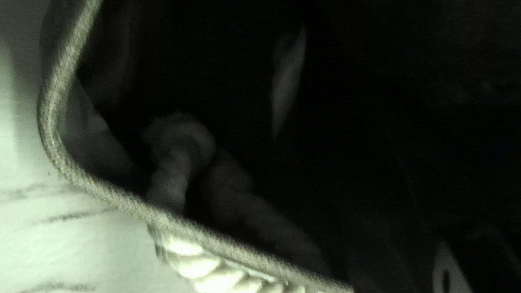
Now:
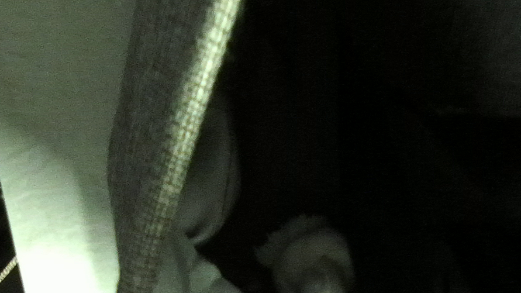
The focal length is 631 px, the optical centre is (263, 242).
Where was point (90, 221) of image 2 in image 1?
[18, 98]
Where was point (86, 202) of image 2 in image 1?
[16, 83]
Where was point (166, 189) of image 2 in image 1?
[79, 27]
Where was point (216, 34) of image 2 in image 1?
out of view
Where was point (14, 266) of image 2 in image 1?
out of view
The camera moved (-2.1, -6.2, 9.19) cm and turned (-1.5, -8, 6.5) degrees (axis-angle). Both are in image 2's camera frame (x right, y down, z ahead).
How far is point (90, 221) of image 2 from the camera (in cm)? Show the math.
Match in image 1: (18, 98)
Lens distortion: small
Without the rotation = (18, 98) rotated by (1.5, 8, -6.5) degrees = (99, 110)
Parallax in y = 110 − 221 = -111 px
Pixels from centre = 110 − 242 = -132 px
Depth = (focal length × move down − pixels from centre × move ahead) ÷ parallax = (631 × (-6.2) − (-132) × 9.19) ÷ (-111) = (-3912.2 − (-1213.08)) ÷ (-111) = -2699.12 ÷ (-111) = 24.3 cm
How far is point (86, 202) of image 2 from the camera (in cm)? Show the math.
Match in image 1: (16, 83)
Lens distortion: small
Without the rotation = (16, 83) rotated by (1.5, 8, -6.5) degrees = (95, 96)
Parallax in y = 96 − 202 = -106 px
Pixels from centre = 96 − 242 = -146 px
Depth = (focal length × move down − pixels from centre × move ahead) ÷ parallax = (631 × (-6.2) − (-146) × 9.19) ÷ (-106) = (-3912.2 − (-1341.74)) ÷ (-106) = -2570.46 ÷ (-106) = 24.2 cm
